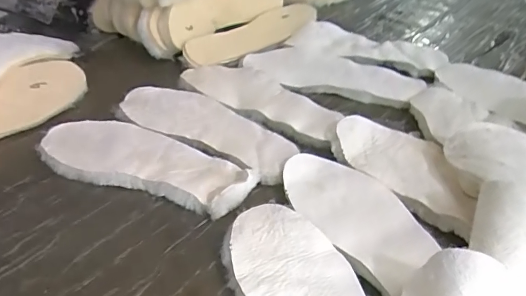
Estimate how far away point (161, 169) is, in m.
0.488
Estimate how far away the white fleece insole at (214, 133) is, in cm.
54.7
